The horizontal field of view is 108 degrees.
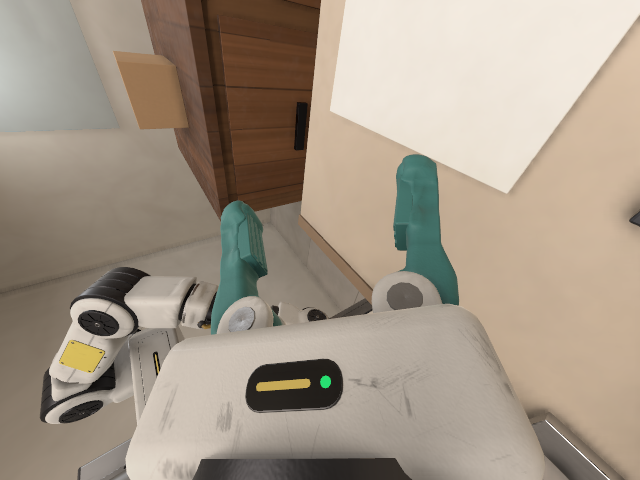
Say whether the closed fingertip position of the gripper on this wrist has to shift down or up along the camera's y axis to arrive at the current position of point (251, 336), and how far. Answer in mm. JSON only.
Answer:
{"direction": "down", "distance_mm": 45}

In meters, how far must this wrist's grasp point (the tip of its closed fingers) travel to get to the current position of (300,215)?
0.446

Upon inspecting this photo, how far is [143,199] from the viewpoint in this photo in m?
2.013

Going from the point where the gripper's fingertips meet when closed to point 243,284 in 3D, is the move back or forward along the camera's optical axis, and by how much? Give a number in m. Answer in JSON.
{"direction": "back", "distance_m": 0.033}

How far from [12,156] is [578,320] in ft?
8.362

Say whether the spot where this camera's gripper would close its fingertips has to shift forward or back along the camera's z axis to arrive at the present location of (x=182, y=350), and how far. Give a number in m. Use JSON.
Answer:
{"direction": "back", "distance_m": 0.065}

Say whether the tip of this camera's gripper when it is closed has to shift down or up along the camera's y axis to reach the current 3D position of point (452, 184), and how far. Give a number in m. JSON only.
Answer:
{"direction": "up", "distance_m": 0.038}

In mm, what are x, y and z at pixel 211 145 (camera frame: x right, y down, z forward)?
(-376, -327, 809)

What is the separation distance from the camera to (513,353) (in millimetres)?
252

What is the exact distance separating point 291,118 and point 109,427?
1.947m

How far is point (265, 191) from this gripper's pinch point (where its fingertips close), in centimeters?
98.6

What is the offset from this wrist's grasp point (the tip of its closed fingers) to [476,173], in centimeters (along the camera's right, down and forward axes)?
(15.3, -4.3, 10.9)

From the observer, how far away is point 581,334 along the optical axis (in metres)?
0.202

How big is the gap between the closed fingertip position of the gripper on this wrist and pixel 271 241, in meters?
2.652

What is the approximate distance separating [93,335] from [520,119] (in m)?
0.587

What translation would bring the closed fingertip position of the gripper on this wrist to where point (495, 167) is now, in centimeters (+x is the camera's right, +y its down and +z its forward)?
(16.1, -4.4, 9.5)

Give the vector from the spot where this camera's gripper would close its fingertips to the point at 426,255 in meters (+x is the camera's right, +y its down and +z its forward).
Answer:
(0.032, 0.027, -0.048)

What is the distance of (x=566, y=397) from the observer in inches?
8.81

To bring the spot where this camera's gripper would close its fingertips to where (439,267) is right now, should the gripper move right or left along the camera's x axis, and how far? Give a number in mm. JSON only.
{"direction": "right", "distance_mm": 34}

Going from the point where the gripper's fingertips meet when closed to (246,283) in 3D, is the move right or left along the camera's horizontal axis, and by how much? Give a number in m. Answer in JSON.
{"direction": "left", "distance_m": 0.030}
